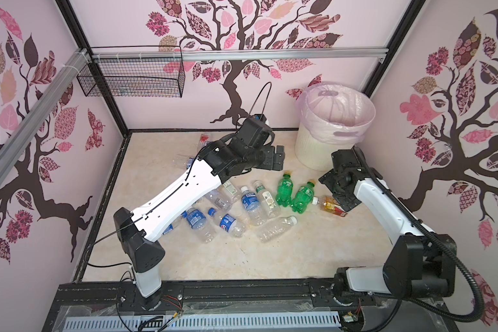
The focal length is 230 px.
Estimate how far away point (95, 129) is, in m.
1.001
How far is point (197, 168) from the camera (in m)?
0.474
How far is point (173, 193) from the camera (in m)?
0.453
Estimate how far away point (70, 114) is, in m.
0.844
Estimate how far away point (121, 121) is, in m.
1.183
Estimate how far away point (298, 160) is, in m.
1.114
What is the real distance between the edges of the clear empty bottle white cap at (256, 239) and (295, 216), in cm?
17.4
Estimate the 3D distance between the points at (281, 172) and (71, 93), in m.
0.889
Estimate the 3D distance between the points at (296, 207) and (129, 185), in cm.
71.5
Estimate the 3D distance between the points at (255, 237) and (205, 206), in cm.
23.0
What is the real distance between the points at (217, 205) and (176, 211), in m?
0.470
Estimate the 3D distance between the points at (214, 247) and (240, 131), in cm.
52.6
